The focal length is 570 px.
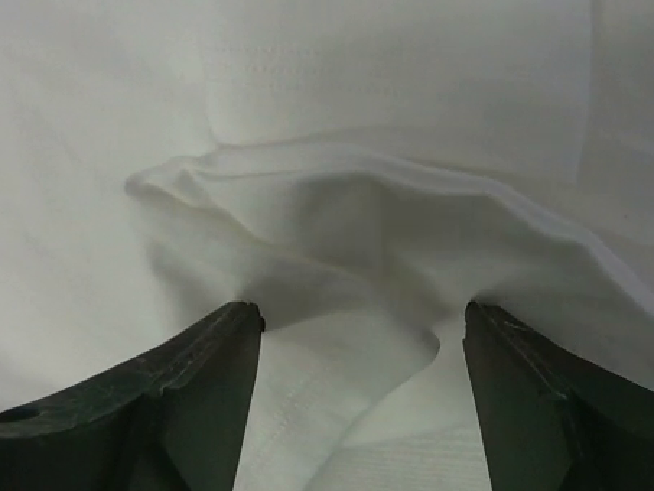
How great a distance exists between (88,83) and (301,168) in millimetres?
69

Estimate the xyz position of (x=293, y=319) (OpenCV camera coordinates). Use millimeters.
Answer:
(-9, 21, 168)

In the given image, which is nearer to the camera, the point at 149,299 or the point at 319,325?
the point at 319,325

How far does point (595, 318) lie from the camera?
5.17 inches

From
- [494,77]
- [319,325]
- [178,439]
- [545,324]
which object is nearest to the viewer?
[178,439]

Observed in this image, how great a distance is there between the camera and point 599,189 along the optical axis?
4.60 inches

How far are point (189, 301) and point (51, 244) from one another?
0.062m

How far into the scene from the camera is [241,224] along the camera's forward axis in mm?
157

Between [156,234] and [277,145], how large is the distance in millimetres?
58

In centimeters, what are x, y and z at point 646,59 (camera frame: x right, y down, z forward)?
(5.9, -3.4, 10.0)

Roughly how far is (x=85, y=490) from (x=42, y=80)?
0.446 feet

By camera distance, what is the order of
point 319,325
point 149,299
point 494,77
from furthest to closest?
point 149,299 > point 319,325 > point 494,77

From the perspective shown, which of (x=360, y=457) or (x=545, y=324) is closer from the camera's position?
(x=545, y=324)

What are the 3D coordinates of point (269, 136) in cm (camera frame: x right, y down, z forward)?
(-1.4, -2.8, 14.4)

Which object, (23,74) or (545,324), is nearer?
(545,324)

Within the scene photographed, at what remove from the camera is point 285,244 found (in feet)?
0.506

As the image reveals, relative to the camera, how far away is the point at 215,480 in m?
0.116

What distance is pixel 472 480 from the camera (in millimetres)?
185

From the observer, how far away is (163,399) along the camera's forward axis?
8.8 centimetres

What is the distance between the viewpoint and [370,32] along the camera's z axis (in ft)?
0.389

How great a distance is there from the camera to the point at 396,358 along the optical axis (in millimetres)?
162
